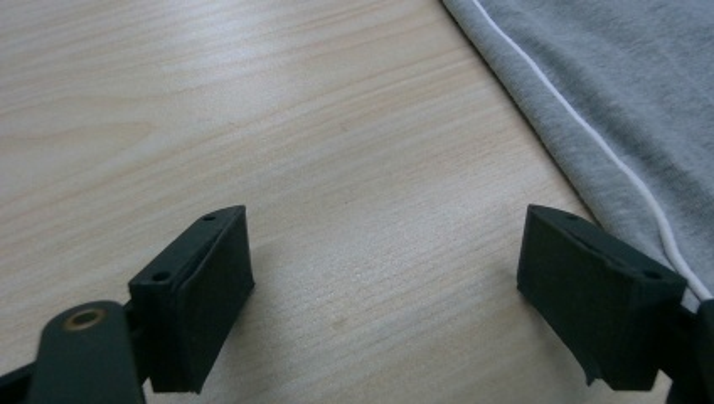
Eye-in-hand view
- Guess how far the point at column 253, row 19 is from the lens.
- 176 millimetres.
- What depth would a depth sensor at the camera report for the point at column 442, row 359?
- 107 millimetres.
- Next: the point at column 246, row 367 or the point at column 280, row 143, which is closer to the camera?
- The point at column 246, row 367.
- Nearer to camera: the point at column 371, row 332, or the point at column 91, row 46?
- The point at column 371, row 332.
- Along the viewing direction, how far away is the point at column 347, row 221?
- 127 millimetres.
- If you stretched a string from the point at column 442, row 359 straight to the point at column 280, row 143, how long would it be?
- 94 millimetres.
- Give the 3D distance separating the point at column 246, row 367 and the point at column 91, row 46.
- 161 millimetres.
